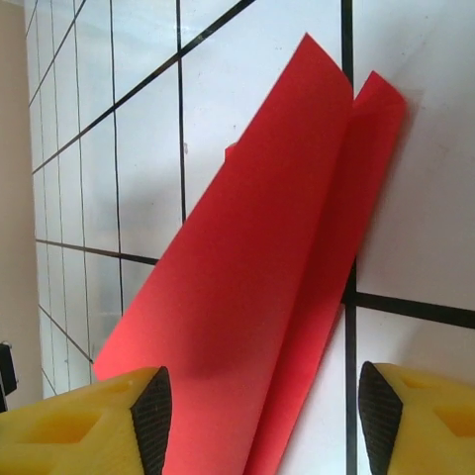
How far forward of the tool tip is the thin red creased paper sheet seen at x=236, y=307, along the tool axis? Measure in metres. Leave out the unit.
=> 0.020
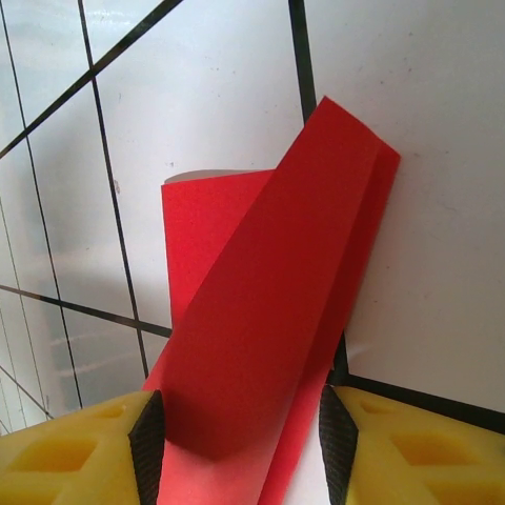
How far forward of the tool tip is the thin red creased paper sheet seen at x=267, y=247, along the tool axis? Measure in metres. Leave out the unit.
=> 0.010
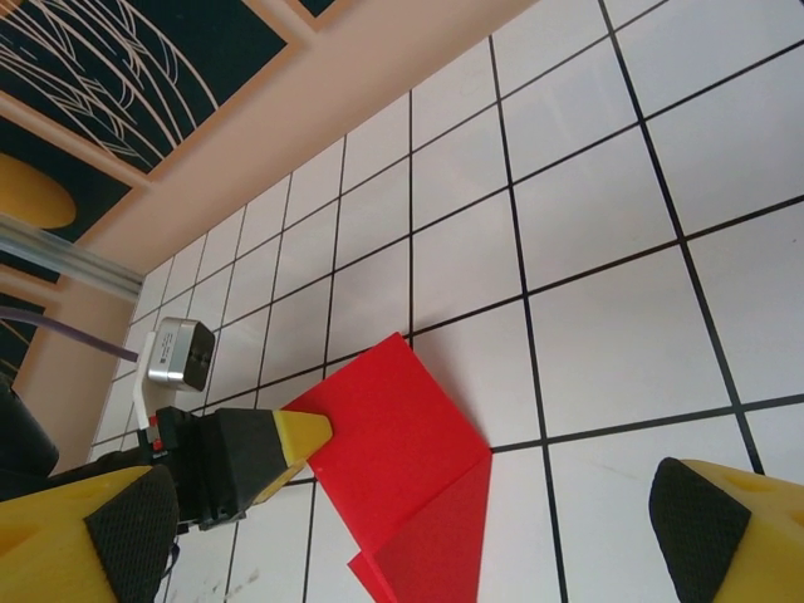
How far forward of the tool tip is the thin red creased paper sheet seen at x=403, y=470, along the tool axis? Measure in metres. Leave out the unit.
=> 0.161
